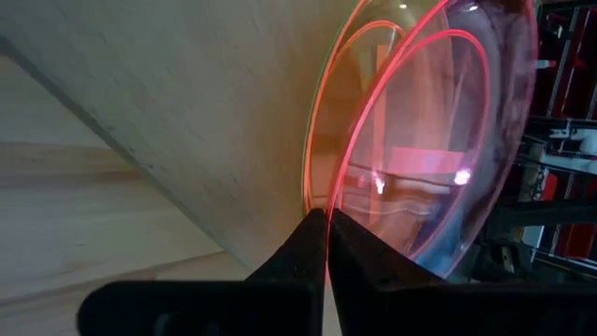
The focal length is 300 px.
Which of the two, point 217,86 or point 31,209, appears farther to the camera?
point 31,209

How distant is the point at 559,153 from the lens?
223.5 cm

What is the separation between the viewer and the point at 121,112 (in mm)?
68

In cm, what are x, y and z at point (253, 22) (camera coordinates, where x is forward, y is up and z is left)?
(9.0, 4.4, 1.4)

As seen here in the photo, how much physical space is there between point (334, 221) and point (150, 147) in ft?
0.18

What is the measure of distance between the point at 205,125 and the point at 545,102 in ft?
13.26

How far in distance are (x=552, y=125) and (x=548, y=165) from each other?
0.34m

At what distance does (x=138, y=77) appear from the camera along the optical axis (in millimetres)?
69

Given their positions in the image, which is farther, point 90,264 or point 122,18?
point 90,264

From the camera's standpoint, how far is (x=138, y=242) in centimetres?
22.4

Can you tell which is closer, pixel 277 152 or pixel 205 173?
pixel 205 173

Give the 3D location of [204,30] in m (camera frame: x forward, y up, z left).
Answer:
(0.079, 0.037, 0.025)

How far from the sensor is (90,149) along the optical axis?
7.38 inches

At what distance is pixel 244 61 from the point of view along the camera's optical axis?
0.09 meters

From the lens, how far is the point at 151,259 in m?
0.23

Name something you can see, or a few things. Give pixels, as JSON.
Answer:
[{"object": "pink plate", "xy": [438, 140]}]

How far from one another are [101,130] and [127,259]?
190 millimetres

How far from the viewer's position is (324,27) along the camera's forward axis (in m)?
0.11
